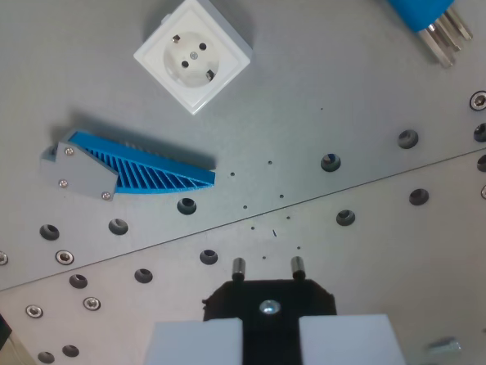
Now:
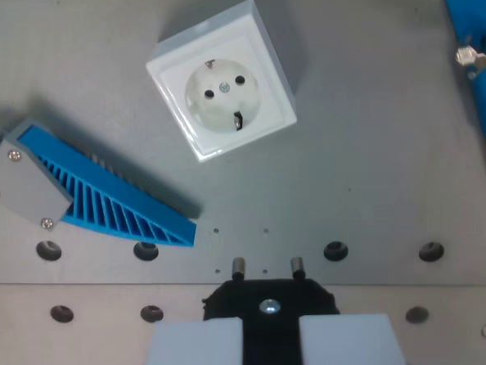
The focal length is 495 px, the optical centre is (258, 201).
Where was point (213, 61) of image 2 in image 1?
[178, 37]
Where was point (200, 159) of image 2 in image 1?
[193, 113]
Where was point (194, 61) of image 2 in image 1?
[163, 41]
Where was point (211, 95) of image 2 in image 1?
[186, 64]
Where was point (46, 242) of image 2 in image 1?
[114, 221]
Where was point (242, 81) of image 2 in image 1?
[205, 47]
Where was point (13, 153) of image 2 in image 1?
[68, 150]
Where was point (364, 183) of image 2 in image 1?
[331, 99]
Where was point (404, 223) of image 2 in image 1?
[376, 122]
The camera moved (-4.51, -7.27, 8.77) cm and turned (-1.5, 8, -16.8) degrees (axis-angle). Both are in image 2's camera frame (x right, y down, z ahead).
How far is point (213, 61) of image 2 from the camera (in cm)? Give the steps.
Match in image 1: (178, 37)
Lens distortion: small
With the camera's turn undone = (178, 37) rotated by (1.5, -8, 16.8) degrees = (160, -9)
Parallax in y = -9 - 61 = -70 px
Pixels from centre = -9 - 201 = -210 px
Depth = (focal length × move down - pixels from centre × move ahead) / parallax = (495 × (-7.27) - (-210) × 8.77) / (-70) = (-3598.65 - (-1841.7)) / (-70) = -1756.95 / (-70) = 25.1 cm
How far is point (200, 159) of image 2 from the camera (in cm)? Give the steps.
Match in image 1: (193, 113)
Lens distortion: small
With the camera's turn undone = (193, 113) rotated by (1.5, -8, 16.8) degrees = (153, 72)
Parallax in y = 72 - 159 = -87 px
Pixels from centre = 72 - 201 = -129 px
Depth = (focal length × move down - pixels from centre × move ahead) / parallax = (495 × (-7.27) - (-129) × 8.77) / (-87) = (-3598.65 - (-1131.33)) / (-87) = -2467.32 / (-87) = 28.4 cm
